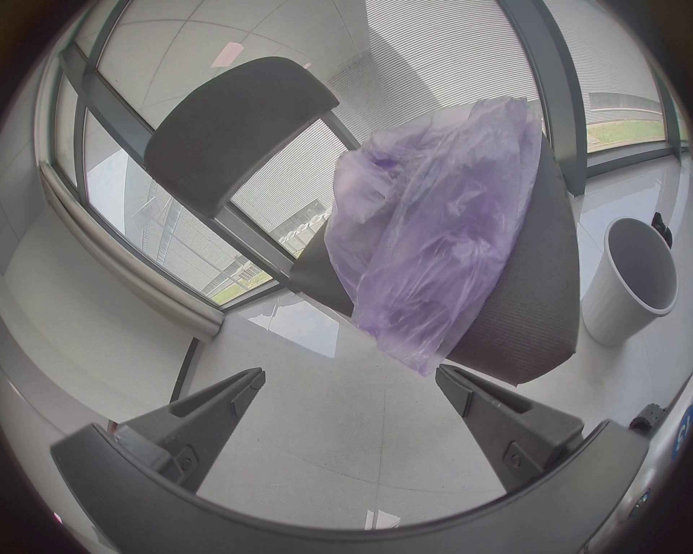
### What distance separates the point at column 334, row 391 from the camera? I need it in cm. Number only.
60.4

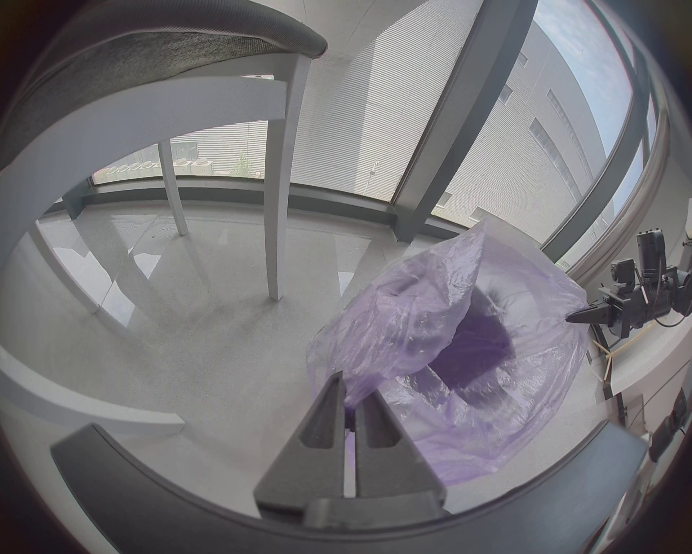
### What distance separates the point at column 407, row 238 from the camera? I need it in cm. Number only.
68.9

